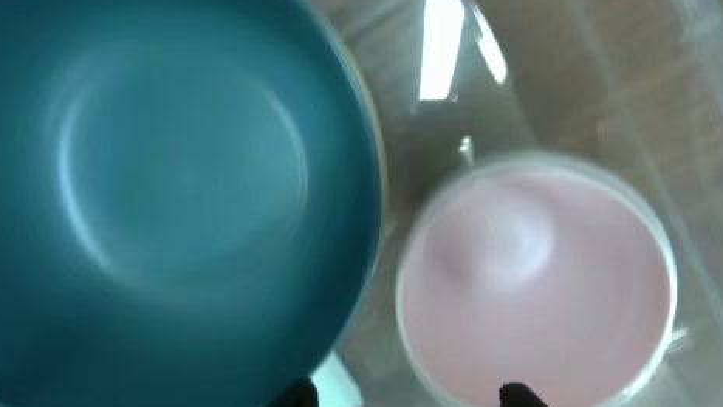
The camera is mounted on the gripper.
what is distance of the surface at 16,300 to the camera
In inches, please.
7.9 inches

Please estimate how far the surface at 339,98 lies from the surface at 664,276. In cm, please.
12.2 centimeters

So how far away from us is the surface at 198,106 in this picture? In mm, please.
216 millimeters

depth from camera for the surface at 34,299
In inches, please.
8.1 inches

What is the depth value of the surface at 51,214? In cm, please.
21.8 centimeters

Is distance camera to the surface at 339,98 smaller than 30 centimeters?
Yep

